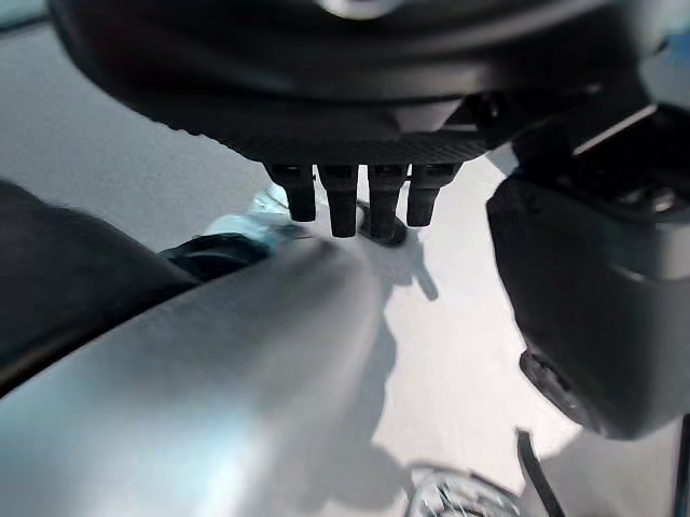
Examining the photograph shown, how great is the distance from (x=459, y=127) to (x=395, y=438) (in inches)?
29.45

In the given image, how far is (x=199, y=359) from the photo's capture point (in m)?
0.108

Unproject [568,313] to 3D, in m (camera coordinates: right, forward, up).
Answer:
(0.049, 0.077, -0.011)

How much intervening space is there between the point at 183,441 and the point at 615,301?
0.114 m

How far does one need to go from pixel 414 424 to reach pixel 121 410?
2.268ft

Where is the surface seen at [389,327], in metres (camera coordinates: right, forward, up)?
(0.058, 0.655, -0.118)

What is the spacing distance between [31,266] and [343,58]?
10.8 centimetres

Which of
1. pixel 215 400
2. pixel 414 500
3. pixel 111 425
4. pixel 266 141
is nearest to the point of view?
pixel 266 141

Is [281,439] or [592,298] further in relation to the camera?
[281,439]

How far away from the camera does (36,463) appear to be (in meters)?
0.072

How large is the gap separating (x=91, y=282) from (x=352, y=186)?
0.093 meters

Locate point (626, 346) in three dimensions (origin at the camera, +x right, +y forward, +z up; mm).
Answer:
(57, 70, -17)

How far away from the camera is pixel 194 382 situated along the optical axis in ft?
0.336

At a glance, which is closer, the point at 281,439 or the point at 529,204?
the point at 529,204

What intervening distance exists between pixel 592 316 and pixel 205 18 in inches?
3.49

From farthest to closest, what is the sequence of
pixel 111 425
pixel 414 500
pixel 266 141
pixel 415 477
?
pixel 415 477, pixel 414 500, pixel 111 425, pixel 266 141

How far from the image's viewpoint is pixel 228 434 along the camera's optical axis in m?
0.103

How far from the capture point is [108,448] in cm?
8.1

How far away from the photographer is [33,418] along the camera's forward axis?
76 mm

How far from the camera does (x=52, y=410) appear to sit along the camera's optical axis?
0.256ft

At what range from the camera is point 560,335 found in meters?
0.082

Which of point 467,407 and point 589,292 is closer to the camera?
point 589,292

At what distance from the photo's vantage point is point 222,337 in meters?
0.119
